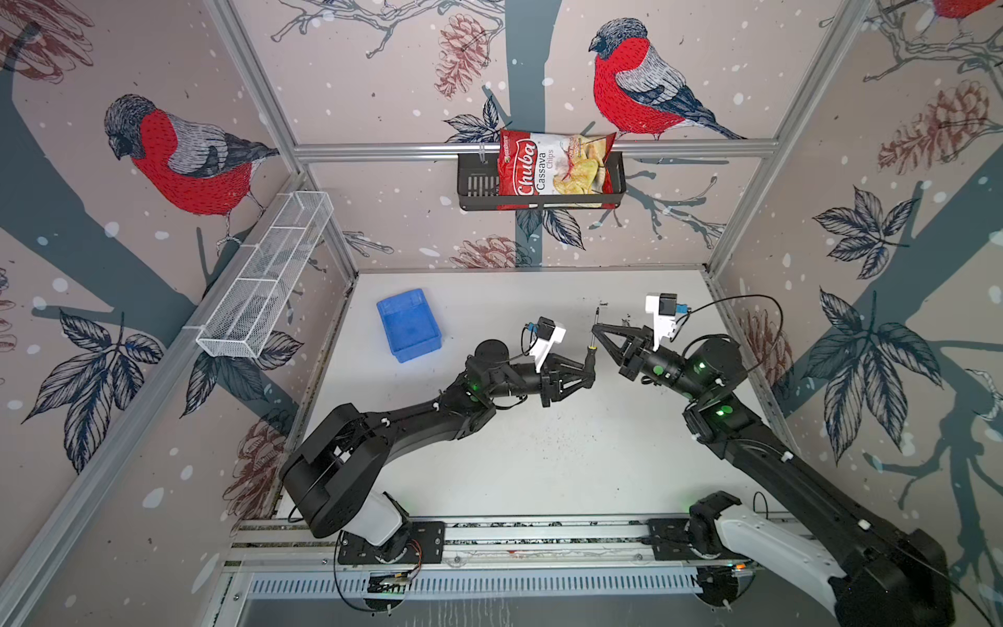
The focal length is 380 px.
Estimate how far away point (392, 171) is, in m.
1.020
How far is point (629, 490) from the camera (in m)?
0.818
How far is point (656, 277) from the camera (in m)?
1.252
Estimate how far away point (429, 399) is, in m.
0.593
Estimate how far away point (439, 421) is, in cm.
56.5
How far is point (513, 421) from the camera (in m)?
0.910
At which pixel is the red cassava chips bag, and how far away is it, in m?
(529, 163), 0.887 m
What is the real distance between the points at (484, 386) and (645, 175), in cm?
75.8
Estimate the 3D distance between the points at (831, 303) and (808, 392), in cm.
22.0
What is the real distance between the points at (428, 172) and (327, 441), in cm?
76.5
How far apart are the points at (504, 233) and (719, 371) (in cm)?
78.8
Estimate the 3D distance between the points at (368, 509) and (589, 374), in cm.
41.0
